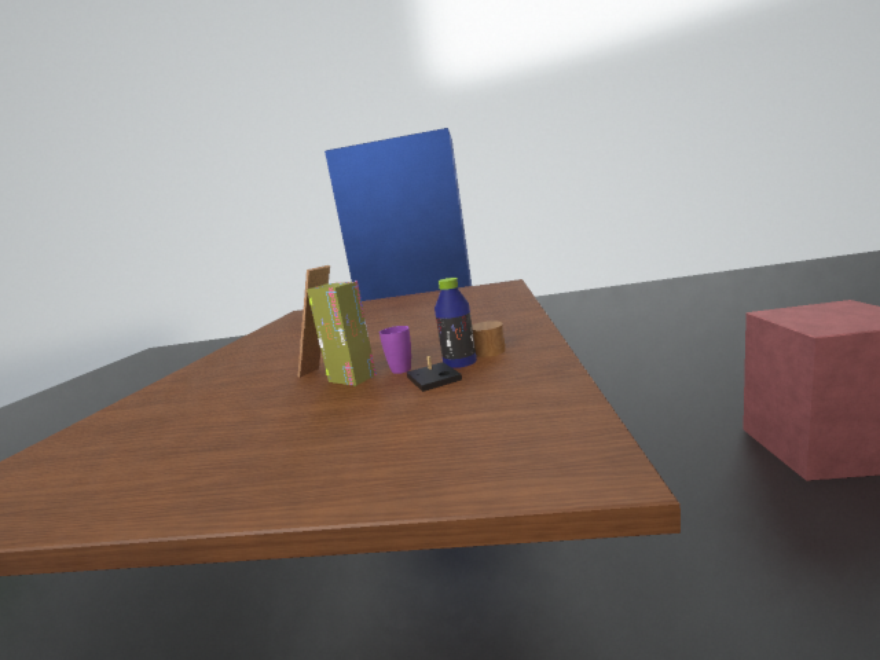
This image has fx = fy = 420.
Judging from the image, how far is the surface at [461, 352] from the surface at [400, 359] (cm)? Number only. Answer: 10.0
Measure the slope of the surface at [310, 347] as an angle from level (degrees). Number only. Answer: 64
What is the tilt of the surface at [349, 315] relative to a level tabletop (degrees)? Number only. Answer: 90
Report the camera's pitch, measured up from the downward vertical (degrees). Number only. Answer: 76
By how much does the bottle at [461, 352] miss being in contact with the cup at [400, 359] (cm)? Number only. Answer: 4.7
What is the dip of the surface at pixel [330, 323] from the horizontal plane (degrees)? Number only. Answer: 90
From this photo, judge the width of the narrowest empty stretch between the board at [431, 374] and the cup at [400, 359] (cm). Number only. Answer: 2.7
